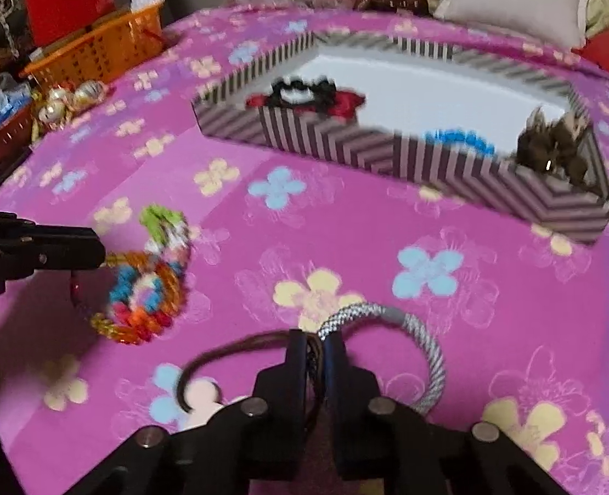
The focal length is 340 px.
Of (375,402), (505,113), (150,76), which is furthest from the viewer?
(150,76)

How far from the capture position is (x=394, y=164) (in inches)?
8.12

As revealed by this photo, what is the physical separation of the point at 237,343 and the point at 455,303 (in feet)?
0.353

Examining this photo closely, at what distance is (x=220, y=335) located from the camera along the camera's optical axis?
0.158 meters

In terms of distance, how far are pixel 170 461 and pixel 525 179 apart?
20.5 cm

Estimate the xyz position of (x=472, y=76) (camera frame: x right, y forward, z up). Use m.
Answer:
(0.191, 0.312, 0.196)

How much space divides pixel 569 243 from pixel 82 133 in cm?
54.4

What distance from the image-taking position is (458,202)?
19.7 cm

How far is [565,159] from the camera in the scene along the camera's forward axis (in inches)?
6.65

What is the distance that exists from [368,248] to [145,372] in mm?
136

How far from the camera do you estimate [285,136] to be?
23.8 cm

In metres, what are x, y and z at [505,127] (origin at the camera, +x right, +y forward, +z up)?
(0.180, 0.249, 0.110)

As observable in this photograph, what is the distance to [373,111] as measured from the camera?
0.918 feet

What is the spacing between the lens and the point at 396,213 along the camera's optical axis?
7.75 inches

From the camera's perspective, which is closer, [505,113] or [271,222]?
[271,222]

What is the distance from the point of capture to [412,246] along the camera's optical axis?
18.0 cm

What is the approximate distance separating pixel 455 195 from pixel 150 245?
0.198 meters

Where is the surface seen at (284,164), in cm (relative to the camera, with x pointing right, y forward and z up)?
(-1.5, 24.4, 6.2)

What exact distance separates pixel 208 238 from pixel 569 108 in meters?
0.369

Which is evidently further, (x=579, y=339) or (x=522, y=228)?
(x=522, y=228)

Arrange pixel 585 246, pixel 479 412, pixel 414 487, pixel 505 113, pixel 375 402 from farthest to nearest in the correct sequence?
pixel 505 113 → pixel 585 246 → pixel 479 412 → pixel 375 402 → pixel 414 487

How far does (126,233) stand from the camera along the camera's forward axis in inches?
8.59

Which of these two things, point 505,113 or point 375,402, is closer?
point 375,402
